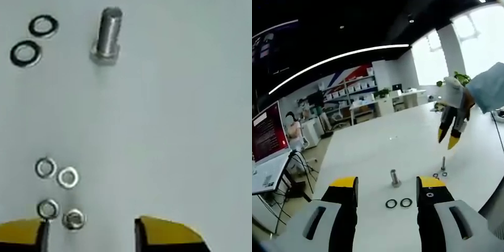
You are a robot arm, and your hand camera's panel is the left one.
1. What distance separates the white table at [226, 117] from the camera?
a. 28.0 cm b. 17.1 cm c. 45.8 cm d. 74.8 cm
a
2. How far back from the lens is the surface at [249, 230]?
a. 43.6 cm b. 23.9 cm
b
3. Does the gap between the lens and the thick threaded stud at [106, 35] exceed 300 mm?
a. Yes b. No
b
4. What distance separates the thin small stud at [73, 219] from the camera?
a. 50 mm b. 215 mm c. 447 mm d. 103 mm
b
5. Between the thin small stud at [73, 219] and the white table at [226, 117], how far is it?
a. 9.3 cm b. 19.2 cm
b
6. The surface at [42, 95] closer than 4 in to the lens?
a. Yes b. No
b
